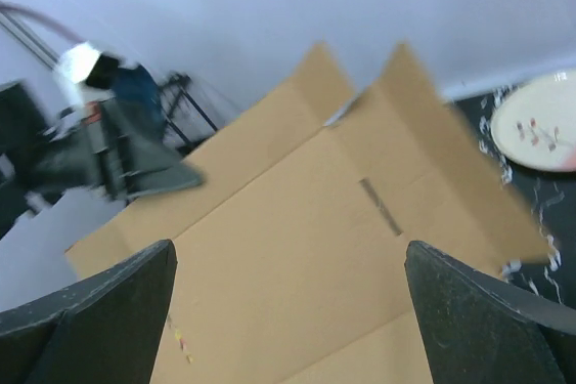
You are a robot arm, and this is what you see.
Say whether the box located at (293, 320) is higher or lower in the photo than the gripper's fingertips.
Lower
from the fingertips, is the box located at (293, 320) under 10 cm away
Nope
